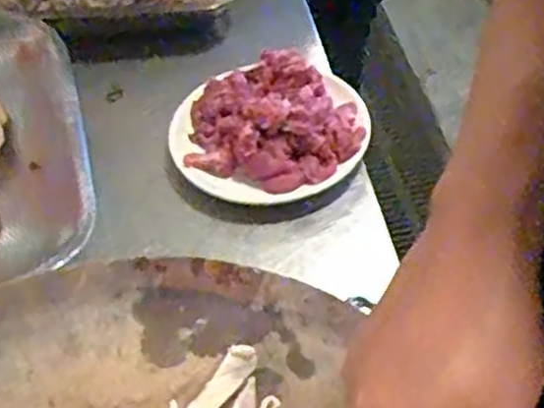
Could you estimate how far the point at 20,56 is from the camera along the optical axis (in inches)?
26.27

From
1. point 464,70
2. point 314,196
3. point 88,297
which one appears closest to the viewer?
point 88,297

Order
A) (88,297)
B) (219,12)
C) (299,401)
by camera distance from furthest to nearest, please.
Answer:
(219,12) > (88,297) > (299,401)

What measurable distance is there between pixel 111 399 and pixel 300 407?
10.4cm

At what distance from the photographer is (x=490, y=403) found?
0.948ft

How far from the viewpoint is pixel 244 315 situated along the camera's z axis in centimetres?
47.1

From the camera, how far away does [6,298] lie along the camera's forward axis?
48.8cm

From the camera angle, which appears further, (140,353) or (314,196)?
(314,196)

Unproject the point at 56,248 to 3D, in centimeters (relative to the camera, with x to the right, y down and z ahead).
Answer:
(-14.6, 3.0, 54.6)

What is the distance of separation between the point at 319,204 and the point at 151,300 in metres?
0.183

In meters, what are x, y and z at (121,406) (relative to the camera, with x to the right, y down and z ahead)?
(-0.081, 0.110, 0.436)

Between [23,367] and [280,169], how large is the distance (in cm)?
24.8

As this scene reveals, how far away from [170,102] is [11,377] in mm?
372

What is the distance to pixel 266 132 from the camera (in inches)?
24.15

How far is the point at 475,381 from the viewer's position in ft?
0.950

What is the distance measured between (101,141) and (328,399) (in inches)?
15.65

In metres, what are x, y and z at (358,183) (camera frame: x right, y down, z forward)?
(0.069, -0.017, 0.620)

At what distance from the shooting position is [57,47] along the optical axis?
0.696m

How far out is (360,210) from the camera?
2.046 ft

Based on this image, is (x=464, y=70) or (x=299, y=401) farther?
(x=464, y=70)

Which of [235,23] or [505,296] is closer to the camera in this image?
[505,296]

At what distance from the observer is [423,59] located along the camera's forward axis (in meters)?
2.075
